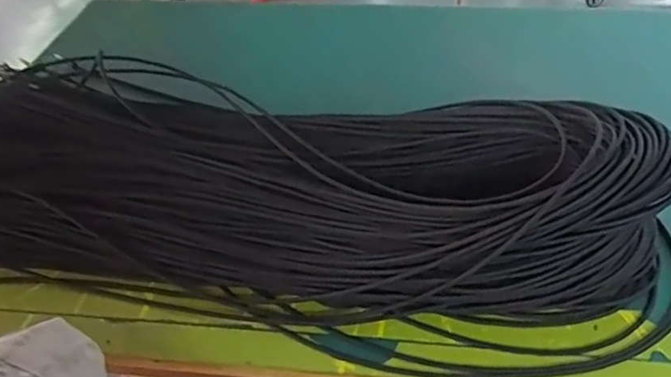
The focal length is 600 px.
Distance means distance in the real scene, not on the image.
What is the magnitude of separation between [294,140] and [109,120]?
0.20m

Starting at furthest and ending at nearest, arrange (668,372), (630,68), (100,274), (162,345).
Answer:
1. (630,68)
2. (100,274)
3. (162,345)
4. (668,372)

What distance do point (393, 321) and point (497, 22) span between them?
2.082 feet

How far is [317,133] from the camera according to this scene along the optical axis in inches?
24.00

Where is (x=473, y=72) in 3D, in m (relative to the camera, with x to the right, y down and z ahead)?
(0.252, -0.211, 1.073)

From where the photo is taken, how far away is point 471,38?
1.02 m

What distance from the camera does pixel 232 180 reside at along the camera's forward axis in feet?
1.87

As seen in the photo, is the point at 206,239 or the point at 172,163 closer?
the point at 206,239

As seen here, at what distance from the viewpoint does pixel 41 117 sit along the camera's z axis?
0.66 meters

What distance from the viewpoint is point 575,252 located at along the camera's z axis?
44.0 cm

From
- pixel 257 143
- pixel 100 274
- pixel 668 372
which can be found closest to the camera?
pixel 668 372

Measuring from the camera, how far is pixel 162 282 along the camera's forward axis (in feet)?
1.79

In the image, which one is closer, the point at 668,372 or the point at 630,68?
the point at 668,372

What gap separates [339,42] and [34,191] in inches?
23.07

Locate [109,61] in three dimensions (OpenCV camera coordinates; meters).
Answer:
(-0.254, -0.144, 0.704)

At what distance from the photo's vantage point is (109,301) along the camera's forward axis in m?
0.54

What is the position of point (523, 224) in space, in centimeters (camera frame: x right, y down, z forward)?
(13.7, 2.6, 42.8)

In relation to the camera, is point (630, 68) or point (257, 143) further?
point (630, 68)

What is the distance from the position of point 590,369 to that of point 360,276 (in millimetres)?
190

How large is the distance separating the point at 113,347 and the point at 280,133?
0.817 ft

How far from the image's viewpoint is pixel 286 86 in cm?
109.3

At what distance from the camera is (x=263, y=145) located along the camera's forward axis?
61.3 cm

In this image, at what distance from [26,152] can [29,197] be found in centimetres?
6.5
